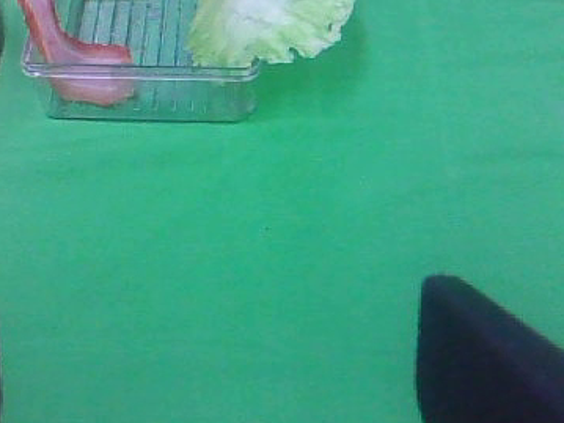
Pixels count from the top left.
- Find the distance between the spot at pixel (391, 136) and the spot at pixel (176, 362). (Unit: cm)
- 18 centimeters
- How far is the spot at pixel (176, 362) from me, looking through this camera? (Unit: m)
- I'd say 0.37 meters.
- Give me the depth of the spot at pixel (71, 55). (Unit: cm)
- It's roughly 45 centimeters from the lens.
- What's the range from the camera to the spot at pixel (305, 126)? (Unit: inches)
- 18 inches, roughly.
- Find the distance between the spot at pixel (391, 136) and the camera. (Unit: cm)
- About 46 centimeters from the camera.
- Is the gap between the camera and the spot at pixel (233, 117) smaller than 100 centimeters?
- Yes.
